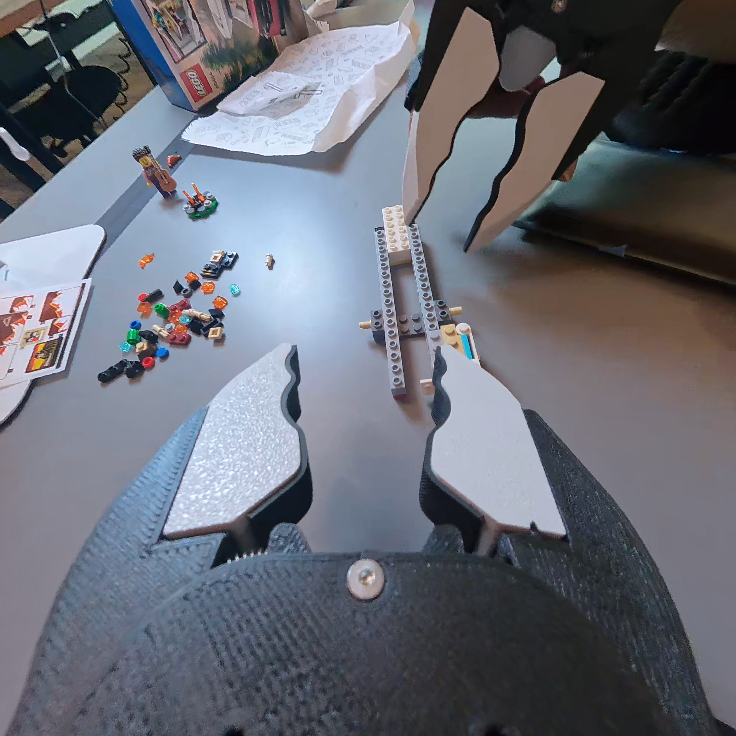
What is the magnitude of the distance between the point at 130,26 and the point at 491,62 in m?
0.482

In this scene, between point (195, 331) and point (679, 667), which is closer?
point (679, 667)

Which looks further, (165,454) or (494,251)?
(494,251)

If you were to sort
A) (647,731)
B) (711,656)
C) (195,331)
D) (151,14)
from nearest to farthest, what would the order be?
(647,731) → (711,656) → (195,331) → (151,14)

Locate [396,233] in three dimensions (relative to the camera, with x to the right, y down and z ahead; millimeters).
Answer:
(21, -99, 228)

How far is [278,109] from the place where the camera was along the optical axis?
14.44 inches

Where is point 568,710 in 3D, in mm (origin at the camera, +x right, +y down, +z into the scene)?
(25, 42, 38)

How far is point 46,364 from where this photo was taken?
237mm

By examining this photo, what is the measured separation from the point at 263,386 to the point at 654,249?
235 mm

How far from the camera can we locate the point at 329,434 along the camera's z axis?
178mm

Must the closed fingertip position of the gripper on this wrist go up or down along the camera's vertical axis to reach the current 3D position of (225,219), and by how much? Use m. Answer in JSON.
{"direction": "up", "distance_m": 0.133}

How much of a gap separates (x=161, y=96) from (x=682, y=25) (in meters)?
0.611

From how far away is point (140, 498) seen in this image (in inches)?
2.58

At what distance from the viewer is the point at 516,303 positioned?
0.647ft

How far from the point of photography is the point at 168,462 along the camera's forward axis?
7.4 centimetres

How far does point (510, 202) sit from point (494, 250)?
4.8 centimetres

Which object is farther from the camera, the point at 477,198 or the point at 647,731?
the point at 477,198

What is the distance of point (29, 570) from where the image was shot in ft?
0.560

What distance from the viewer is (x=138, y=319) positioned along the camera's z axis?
250 millimetres

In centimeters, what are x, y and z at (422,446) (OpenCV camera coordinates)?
(2.9, 4.2, 16.7)

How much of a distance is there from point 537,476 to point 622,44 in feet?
0.629

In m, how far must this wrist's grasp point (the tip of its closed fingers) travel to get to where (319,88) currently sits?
0.410

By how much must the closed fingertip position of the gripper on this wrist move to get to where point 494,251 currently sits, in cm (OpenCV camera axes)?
(9.1, -7.4, 7.5)

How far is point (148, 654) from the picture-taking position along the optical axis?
4.2cm

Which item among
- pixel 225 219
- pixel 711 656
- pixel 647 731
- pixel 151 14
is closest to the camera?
pixel 647 731

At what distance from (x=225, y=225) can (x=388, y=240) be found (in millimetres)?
166

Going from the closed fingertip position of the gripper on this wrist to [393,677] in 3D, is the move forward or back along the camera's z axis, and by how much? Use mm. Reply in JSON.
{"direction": "back", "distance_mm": 104}
